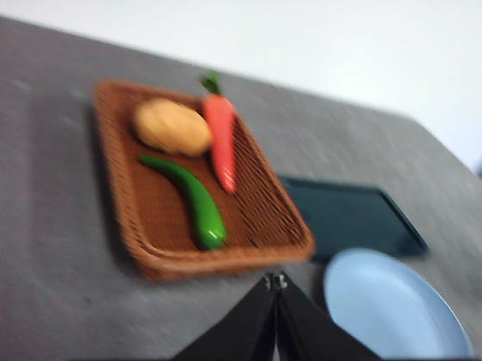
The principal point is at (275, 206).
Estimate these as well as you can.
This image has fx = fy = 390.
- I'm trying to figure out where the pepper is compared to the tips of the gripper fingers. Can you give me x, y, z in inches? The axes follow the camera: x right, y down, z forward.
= [-3.0, -1.1, 11.0]
